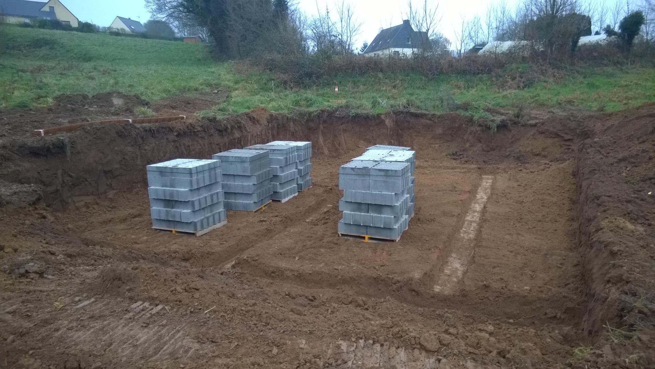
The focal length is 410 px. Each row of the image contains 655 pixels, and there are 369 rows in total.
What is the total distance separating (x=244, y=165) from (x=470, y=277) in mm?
6089

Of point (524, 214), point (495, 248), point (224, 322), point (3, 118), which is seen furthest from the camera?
point (3, 118)

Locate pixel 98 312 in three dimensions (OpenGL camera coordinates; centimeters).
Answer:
(-297, -166, -534)

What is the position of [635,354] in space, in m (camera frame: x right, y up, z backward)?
(2.86, -1.57, -3.82)

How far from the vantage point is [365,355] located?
4621 millimetres

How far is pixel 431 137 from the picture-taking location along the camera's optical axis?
60.6ft

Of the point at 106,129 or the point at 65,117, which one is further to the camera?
the point at 65,117

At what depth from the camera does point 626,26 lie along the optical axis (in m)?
22.8

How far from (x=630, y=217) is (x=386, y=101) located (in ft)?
45.7

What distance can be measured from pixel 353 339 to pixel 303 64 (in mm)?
22944

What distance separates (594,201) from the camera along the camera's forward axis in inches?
328

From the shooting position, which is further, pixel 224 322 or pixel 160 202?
pixel 160 202

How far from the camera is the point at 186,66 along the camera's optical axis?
1152 inches

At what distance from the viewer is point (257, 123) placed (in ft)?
53.3

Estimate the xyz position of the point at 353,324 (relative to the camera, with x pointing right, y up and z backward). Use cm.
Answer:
(34, -180, -532)

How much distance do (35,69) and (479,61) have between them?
2376cm

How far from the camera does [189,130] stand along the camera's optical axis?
13203 millimetres

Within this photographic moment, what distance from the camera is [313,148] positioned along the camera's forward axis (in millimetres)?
18625

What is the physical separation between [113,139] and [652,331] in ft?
38.6

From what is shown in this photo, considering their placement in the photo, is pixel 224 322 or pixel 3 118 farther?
pixel 3 118

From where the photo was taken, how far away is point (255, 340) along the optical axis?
4801 mm

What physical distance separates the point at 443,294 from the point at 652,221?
12.8 ft

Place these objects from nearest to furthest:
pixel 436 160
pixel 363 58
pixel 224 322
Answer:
1. pixel 224 322
2. pixel 436 160
3. pixel 363 58
